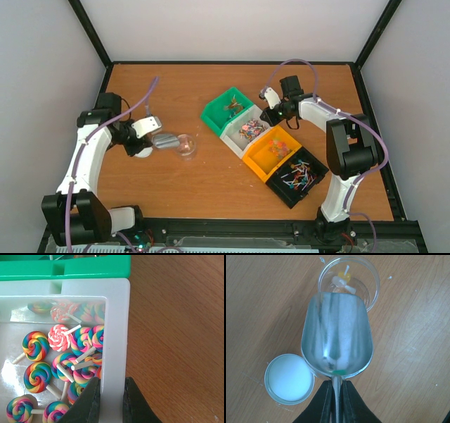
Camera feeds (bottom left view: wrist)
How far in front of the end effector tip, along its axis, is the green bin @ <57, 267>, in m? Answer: 0.017 metres
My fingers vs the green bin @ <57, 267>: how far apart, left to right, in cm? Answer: 2.7 centimetres to the left
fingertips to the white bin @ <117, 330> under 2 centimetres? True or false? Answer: false
